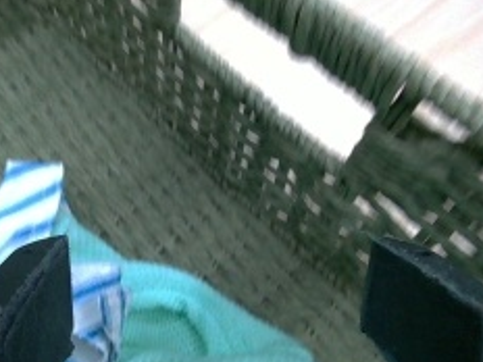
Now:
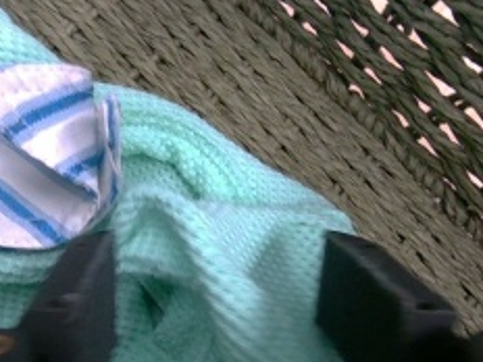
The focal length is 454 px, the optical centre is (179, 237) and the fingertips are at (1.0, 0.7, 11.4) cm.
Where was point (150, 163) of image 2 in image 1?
[168, 315]
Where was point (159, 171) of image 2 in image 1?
[173, 320]
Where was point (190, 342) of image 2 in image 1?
out of view
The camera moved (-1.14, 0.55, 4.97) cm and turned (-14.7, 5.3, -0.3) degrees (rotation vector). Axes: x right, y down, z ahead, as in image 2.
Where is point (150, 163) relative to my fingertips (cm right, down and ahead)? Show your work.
Same point in image 1: (168, 315)
Lens distortion: small
With the camera's turn undone = (168, 315) rotated by (14.7, -5.3, 0.3) degrees = (126, 198)
Shift in y = 198 − 163 = 35 px
Pixels from centre = 198 − 237 = -39 px
Depth = (focal length × move down − pixels from centre × move ahead) ÷ shift = (454 × 0.55 − (-39) × 4.97) ÷ 35 = (249.7 − (-193.83)) ÷ 35 = 443.53 ÷ 35 = 12.7 cm
Right of the camera = (x − centre x) × depth ÷ focal length = (150 − 179) × 12.7 ÷ 454 = -0.8 cm
Down from the camera = (y − centre y) × depth ÷ focal length = (163 − 237) × 12.7 ÷ 454 = -2.1 cm
Offset = (right, down, depth) − fingertips = (-0.8, -2.1, 12.7) − (1.0, 0.7, 11.4) = (-1.8, -2.8, 1.3) cm
Is that point where the fingertips would close? no
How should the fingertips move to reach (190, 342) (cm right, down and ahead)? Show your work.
Same point in image 1: out of view, so can't triangulate
Estimated depth ≈ 11.1 cm
Right of the camera = (x − centre x) × depth ÷ focal length = (190 − 179) × 11.1 ÷ 454 = 0.3 cm
Down from the camera = (y − centre y) × depth ÷ focal length = (342 − 237) × 11.1 ÷ 454 = 2.6 cm
Offset = (right, down, depth) − fingertips = (0.3, 2.6, 11.1) − (1.0, 0.7, 11.4) = (-0.7, 1.9, -0.3) cm
Is that point where the fingertips would close? maybe
